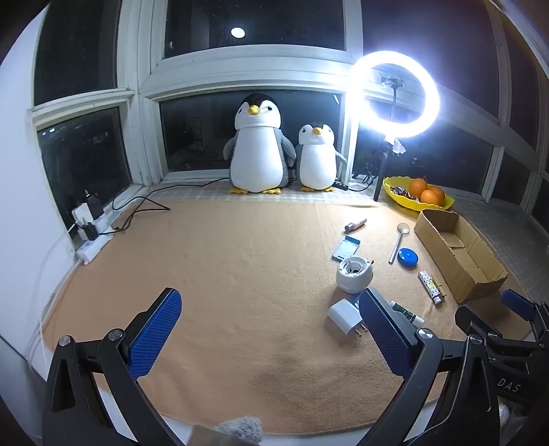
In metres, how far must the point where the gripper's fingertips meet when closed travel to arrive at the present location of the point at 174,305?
0.06

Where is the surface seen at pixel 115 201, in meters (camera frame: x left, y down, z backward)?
(0.507, -0.086, -0.553)

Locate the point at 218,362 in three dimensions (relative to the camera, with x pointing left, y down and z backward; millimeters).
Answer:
(68, 175, -229)

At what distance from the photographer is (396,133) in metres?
0.49

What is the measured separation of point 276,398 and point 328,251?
0.952ft

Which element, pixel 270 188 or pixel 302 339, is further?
pixel 270 188

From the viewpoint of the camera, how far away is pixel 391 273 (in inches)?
13.92

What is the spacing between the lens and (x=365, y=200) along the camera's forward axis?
1.970 ft

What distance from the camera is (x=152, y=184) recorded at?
0.70 metres

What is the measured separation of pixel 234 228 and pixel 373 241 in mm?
318

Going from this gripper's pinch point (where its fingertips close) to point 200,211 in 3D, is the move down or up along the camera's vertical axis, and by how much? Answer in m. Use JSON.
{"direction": "up", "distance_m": 0.077}

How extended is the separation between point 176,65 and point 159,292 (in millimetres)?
655

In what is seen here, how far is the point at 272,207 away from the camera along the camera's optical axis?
1.826 feet

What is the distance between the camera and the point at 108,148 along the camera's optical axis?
19.73 inches

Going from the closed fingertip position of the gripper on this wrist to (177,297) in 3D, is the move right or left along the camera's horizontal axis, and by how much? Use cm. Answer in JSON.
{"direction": "left", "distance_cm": 5.1}

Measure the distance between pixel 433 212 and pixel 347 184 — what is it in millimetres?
324

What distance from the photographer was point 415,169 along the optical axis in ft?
2.29

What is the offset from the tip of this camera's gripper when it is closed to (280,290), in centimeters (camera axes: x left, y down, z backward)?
(-1.6, 6.7, -20.3)

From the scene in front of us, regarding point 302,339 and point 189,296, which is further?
point 189,296

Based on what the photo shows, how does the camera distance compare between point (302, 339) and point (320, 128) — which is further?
point (320, 128)

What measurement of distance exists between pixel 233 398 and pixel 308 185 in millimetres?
578

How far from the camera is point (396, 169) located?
27.85 inches

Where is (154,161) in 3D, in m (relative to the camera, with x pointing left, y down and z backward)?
(0.431, -0.249, -0.673)

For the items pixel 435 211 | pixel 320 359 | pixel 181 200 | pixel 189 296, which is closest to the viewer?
pixel 320 359

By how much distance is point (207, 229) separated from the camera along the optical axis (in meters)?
0.47

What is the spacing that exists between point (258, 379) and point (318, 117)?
27.78 inches

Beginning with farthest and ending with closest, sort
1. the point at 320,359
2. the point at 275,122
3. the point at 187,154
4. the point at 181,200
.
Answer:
the point at 187,154 → the point at 181,200 → the point at 275,122 → the point at 320,359
